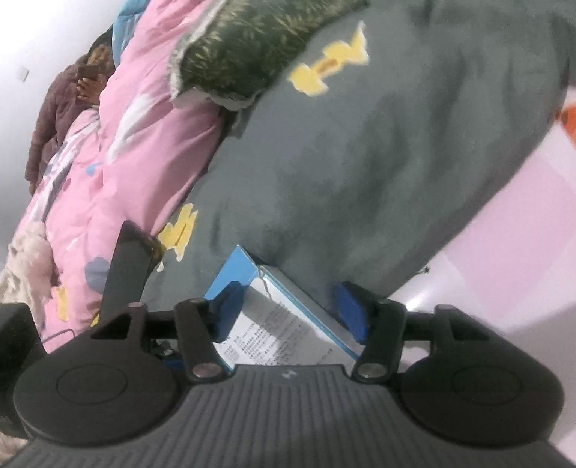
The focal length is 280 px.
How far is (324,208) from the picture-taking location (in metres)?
0.157

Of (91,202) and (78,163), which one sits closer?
(91,202)

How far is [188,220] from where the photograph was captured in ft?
0.802

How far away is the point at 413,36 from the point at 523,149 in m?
0.096

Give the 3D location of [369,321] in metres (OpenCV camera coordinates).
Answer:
(0.026, 0.028, 0.084)

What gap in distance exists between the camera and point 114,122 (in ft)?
1.225

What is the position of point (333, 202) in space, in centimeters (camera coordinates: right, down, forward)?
(2.5, -1.8, 15.5)

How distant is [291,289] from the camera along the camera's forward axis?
0.159m

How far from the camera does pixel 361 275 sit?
159 mm

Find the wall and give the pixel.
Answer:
(30,38)

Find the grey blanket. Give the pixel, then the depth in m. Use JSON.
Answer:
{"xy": [379, 173], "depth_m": 0.144}

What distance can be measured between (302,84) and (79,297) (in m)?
0.381

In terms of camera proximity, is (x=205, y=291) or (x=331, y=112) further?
(x=205, y=291)

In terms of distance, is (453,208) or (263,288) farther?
(263,288)

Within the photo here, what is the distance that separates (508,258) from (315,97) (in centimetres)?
15.3

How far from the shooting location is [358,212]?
0.153 meters

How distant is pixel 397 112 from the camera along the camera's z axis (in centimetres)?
13.3

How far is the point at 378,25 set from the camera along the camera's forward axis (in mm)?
136

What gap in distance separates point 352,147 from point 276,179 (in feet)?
0.165
